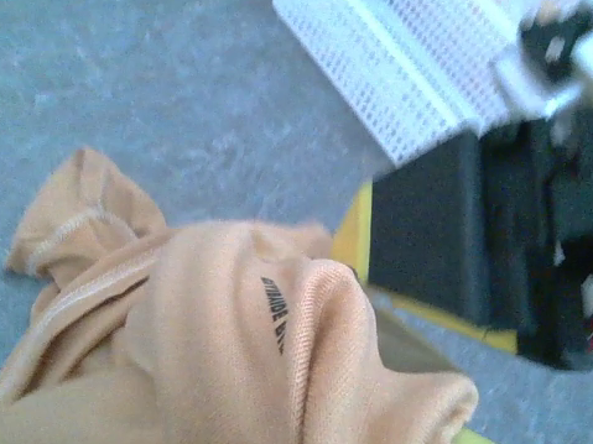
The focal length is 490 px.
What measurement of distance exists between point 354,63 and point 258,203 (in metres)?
0.18

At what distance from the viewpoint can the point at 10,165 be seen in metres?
0.33

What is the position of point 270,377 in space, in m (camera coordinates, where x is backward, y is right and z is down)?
(-0.081, -0.004, 0.026)

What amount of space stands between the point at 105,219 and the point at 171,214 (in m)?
0.07

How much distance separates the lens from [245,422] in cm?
7.6

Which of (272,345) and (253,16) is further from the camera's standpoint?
(253,16)

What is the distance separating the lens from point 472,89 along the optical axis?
621 mm

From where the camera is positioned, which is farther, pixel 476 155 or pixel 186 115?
pixel 186 115

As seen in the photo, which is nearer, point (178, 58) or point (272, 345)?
point (272, 345)

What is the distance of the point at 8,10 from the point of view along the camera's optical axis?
0.39 meters

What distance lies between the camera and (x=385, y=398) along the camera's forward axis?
81mm

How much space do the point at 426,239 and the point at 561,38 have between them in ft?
0.32

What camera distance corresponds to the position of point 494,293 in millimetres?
130

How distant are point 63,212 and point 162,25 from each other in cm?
24.7

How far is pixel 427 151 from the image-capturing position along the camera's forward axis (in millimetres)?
149

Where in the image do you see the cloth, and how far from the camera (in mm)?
[246,351], 86 mm

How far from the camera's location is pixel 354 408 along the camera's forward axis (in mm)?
77

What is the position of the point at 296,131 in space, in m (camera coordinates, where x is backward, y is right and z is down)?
(-0.469, 0.001, -0.086)
